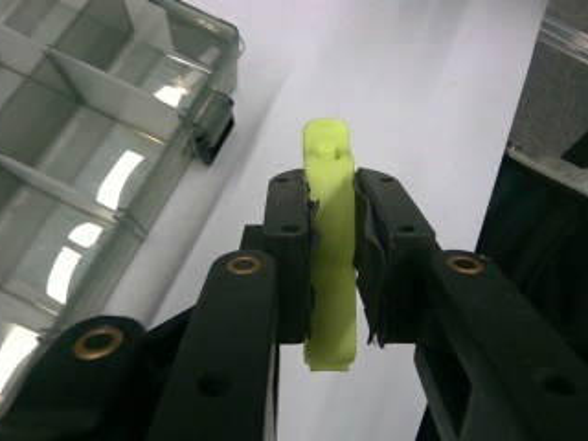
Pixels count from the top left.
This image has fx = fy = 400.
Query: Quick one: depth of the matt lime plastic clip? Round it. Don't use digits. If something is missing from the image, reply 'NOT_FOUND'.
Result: Ten centimetres.
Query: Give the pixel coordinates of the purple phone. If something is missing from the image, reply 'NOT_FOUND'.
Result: NOT_FOUND
